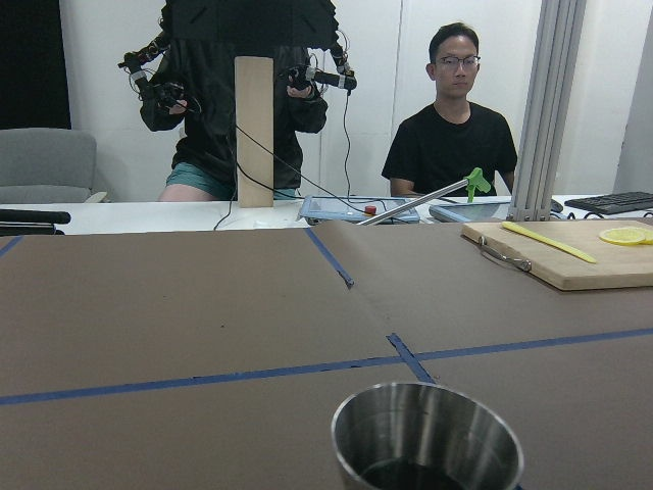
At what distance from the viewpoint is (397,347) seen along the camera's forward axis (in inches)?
15.76

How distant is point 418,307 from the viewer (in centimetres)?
47.9

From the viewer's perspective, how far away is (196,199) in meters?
1.49

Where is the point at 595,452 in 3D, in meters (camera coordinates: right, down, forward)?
(0.163, 0.125, 0.288)

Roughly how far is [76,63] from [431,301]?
91.40 inches

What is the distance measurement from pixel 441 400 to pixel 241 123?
1.22 m

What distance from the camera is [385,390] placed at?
0.14 meters

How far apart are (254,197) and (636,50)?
2.12m

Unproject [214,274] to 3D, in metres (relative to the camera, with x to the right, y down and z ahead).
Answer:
(-0.130, 0.030, 0.548)

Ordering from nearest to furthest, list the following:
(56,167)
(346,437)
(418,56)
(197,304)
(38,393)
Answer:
1. (346,437)
2. (38,393)
3. (197,304)
4. (56,167)
5. (418,56)

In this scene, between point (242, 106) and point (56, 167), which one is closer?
point (242, 106)

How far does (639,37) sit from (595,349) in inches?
98.78

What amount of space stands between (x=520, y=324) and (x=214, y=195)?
1.25m

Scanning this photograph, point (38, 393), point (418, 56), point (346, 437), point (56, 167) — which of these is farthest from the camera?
point (418, 56)

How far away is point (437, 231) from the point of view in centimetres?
76.2

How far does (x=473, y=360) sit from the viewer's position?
385 millimetres

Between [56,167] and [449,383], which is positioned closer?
[449,383]

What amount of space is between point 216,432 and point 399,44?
105.53 inches

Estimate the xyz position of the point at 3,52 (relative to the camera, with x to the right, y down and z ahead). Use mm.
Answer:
(-1390, -839, 2022)

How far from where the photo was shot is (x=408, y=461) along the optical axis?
0.475 ft

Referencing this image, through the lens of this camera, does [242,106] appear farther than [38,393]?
Yes

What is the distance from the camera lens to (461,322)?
45.2 cm

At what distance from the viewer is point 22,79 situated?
6.802ft
